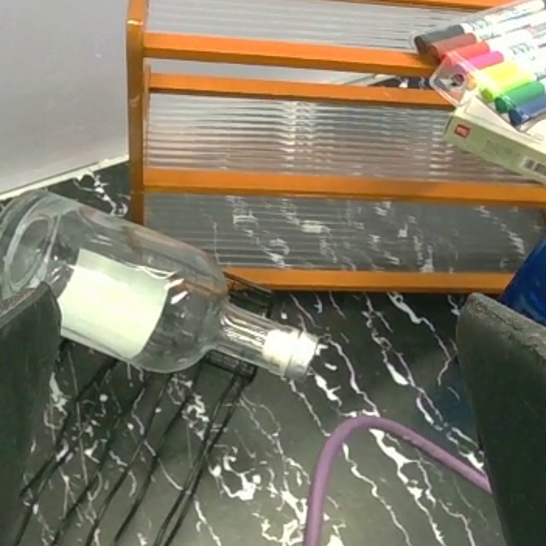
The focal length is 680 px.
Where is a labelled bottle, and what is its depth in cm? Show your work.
Position in the image: (140, 287)
Edges: (125, 359), (173, 240)
Size in pixels = √((173 − 125)² + (359 − 240)²) = 128 px
Real size ≈ 8.8 cm
Distance from the camera = focal length × real size ÷ size in pixels = 680 × 8.8 ÷ 128 = 46.8 cm
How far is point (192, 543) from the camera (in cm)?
52.3
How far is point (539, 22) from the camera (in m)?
0.500
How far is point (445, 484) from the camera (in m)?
0.581
